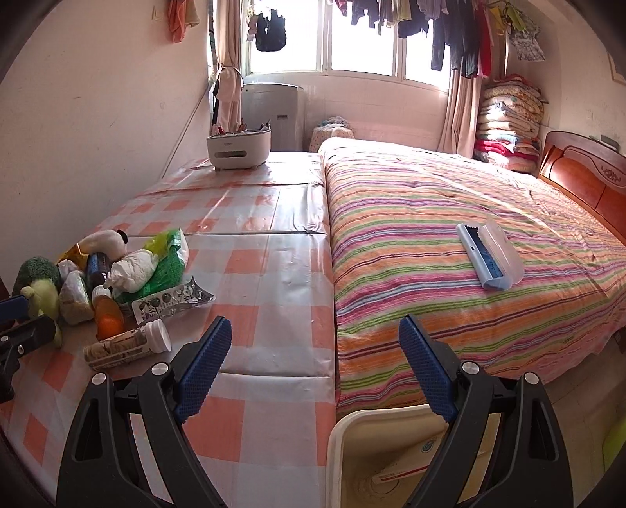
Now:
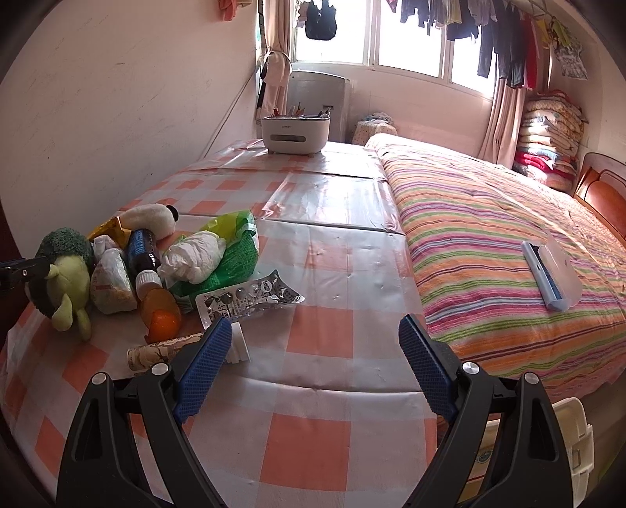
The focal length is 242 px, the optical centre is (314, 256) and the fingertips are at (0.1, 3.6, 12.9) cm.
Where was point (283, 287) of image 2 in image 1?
[200, 290]
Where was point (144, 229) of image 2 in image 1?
[99, 253]
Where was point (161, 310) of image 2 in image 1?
[108, 315]
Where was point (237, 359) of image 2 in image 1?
[160, 350]
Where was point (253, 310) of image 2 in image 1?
[175, 311]
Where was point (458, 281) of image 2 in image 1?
[376, 271]
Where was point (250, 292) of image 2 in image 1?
[175, 296]
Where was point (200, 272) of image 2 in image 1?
[133, 282]
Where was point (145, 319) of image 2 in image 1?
[97, 324]
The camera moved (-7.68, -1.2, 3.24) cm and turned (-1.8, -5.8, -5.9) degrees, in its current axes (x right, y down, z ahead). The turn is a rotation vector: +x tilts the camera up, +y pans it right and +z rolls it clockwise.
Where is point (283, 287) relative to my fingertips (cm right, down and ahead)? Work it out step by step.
Same point in image 1: (200, 290)
Lens distortion: too large to triangulate
Estimated depth ≈ 22.9 cm
Right of the camera = (x - centre x) · depth / focal length = (283 - 314) · 22.9 / 242 = -2.9 cm
Down from the camera = (y - centre y) · depth / focal length = (287 - 256) · 22.9 / 242 = 2.9 cm
From the fingertips = (right, down, depth) - fingertips = (-2.9, 2.9, 22.9) - (0.1, 3.6, 12.9) = (-3.0, -0.7, 10.0) cm
Would the fingertips close on that exact spot? no
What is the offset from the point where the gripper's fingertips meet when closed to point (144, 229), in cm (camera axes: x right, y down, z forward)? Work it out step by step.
Same point in image 1: (99, 253)
Lens distortion: too large to triangulate
Estimated depth ≈ 26.0 cm
Right of the camera ≈ -22.3 cm
Down from the camera ≈ -3.5 cm
From the fingertips = (right, down, depth) - fingertips = (-22.3, -3.5, 26.0) - (0.1, 3.6, 12.9) = (-22.4, -7.1, 13.1) cm
Would the fingertips close on that exact spot? no
